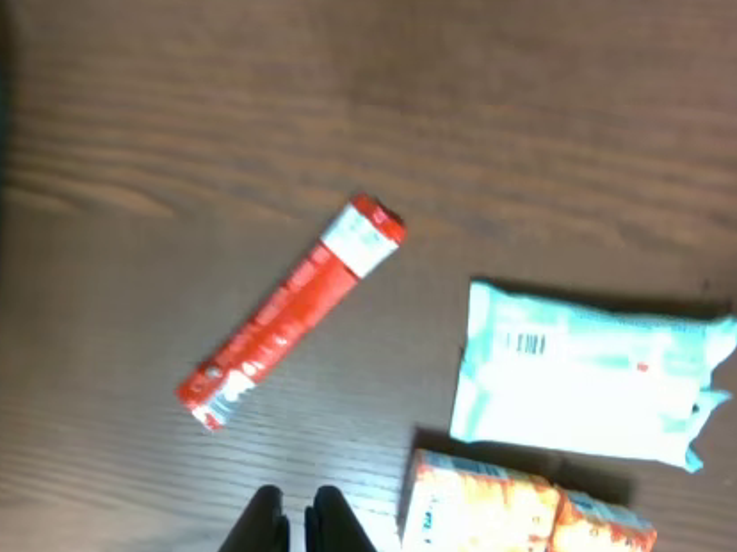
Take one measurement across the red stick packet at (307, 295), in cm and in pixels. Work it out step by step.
Real span ≈ 16.0 cm
Opposite edges: (196, 417), (387, 208)
Apparent span = √((387 − 196)² + (417 − 208)²) = 283 px
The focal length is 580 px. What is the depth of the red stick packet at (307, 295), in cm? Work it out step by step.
Depth = focal length × real span ÷ apparent span = 580 × 16.0 ÷ 283 = 32.8 cm
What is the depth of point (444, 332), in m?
0.322
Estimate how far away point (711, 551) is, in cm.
32.1
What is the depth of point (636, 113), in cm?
29.7
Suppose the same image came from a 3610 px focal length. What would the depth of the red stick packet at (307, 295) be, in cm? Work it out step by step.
Depth = focal length × real span ÷ apparent span = 3610 × 16.0 ÷ 283 = 204.1 cm
